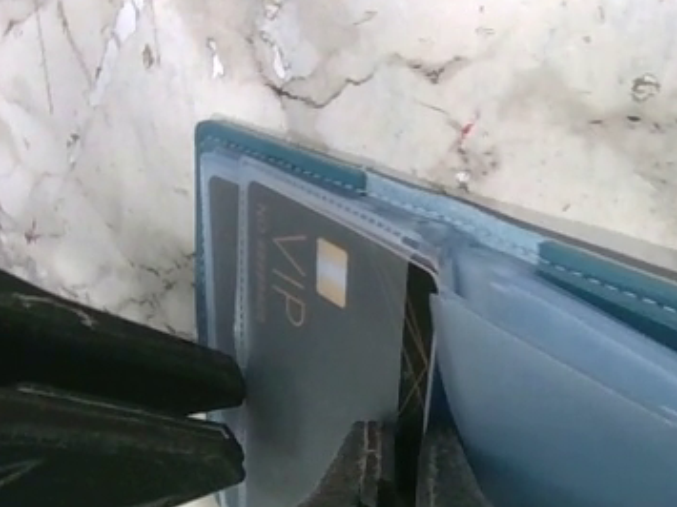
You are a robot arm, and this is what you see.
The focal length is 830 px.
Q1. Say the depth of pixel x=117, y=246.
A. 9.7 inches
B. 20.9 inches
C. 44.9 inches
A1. A.

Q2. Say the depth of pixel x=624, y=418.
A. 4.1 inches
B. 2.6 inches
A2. A.

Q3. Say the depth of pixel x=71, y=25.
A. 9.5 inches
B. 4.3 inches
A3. A.

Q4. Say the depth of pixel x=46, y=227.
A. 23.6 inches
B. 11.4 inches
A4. B.

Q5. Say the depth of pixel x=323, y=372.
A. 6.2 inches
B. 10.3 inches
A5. A.

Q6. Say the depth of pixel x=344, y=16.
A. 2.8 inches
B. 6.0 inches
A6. B.

